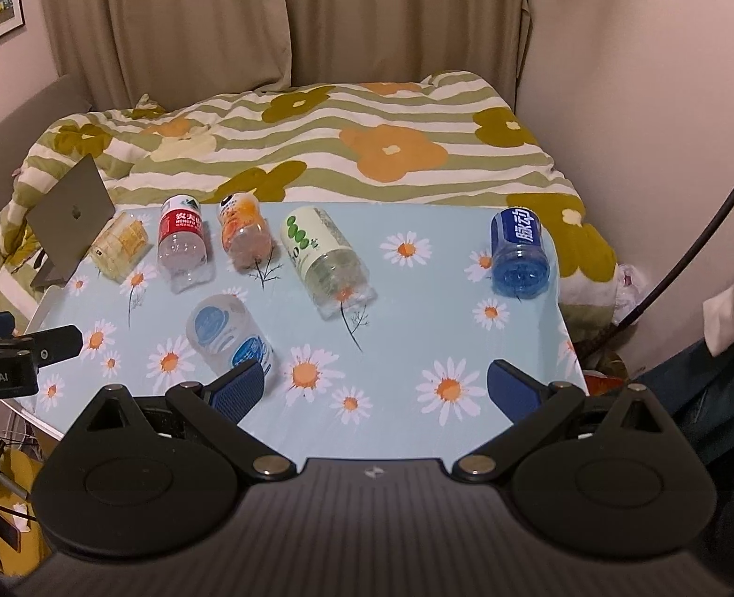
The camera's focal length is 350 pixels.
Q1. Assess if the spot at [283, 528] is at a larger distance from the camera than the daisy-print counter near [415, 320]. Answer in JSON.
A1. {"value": false}

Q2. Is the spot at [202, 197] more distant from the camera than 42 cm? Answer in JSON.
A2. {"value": true}

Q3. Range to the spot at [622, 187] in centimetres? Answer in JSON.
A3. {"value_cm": 68.2}

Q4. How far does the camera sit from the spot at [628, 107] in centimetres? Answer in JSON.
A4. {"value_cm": 57.9}

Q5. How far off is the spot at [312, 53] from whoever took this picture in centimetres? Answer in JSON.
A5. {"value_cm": 117.8}

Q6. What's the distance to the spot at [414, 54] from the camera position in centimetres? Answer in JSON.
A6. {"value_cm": 120.3}

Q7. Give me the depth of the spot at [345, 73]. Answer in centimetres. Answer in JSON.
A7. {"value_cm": 126.0}

